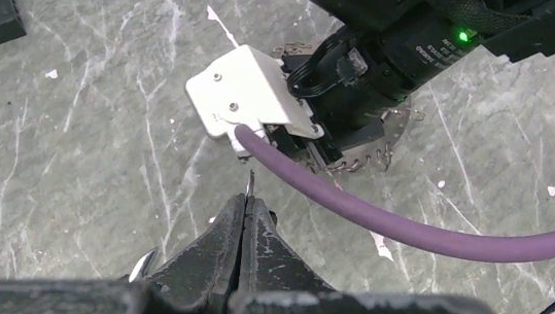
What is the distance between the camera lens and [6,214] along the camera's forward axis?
384 millimetres

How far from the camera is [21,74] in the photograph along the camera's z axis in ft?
1.446

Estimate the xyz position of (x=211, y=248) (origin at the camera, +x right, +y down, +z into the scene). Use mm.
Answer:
(-14, 20, 97)

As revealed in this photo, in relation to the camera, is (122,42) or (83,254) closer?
(83,254)

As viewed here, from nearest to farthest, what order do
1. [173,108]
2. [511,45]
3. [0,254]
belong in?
[511,45] < [0,254] < [173,108]

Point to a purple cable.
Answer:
[447,242]

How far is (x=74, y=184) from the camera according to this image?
0.398 metres

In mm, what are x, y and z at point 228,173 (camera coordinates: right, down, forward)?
(-46, 15, 412)

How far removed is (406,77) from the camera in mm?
271

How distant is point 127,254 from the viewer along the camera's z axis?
0.377m

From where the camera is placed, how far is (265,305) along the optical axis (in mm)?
33

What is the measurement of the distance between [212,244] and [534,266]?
15.29 inches

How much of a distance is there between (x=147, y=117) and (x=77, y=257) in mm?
143

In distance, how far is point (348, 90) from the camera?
284 millimetres

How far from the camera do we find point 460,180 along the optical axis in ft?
1.388

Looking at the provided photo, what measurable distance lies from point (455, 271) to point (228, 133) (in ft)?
0.843

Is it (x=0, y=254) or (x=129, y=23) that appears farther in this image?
(x=129, y=23)

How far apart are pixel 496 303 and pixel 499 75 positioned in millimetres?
236

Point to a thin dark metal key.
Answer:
(251, 179)
